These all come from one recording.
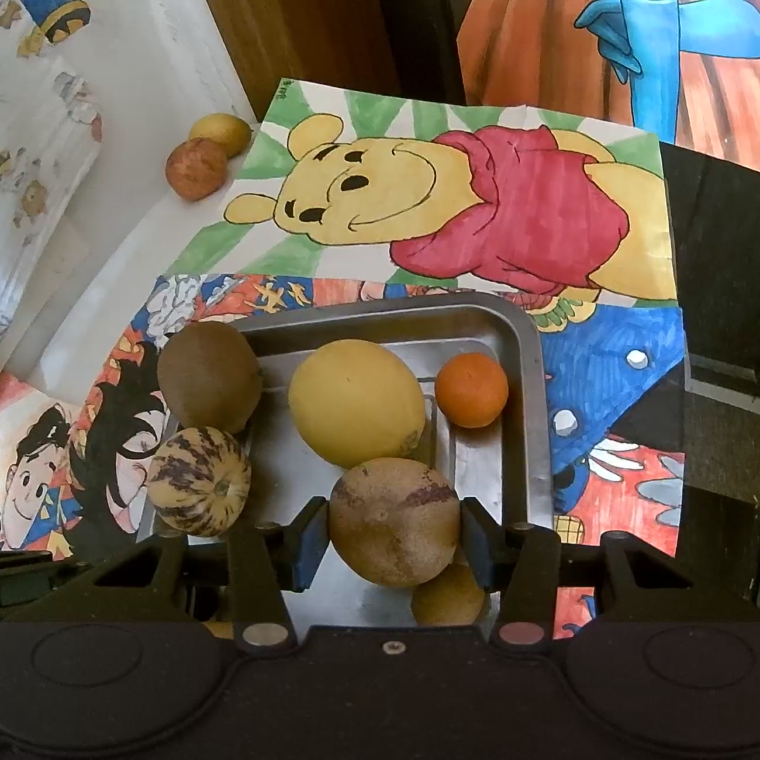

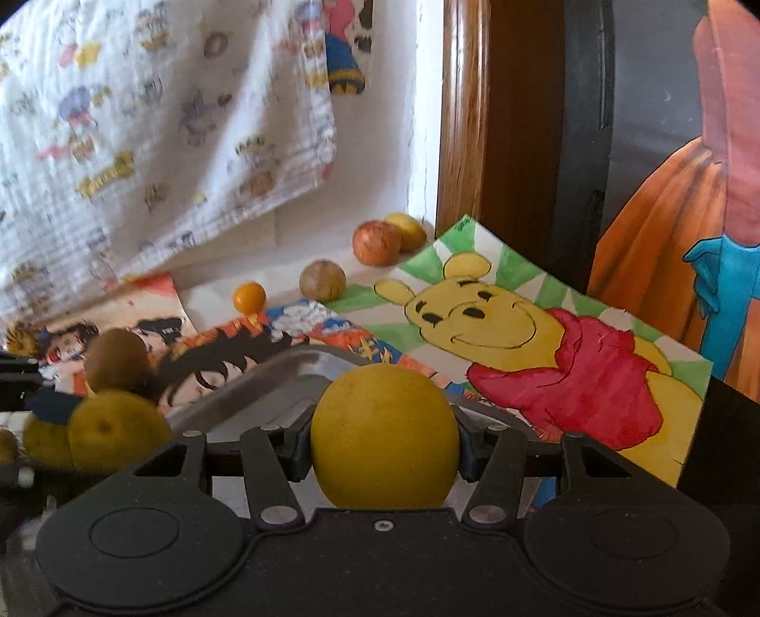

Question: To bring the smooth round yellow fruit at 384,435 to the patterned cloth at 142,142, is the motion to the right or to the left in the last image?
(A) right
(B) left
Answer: B

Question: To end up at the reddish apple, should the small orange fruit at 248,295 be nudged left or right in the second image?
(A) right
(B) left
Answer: A

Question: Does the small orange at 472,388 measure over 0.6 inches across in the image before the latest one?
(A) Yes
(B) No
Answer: A

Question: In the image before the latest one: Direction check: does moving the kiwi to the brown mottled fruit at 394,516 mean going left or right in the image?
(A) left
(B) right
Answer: B

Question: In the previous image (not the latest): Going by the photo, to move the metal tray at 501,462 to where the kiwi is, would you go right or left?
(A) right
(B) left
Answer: B

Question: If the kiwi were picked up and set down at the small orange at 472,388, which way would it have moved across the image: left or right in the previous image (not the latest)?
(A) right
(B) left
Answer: A

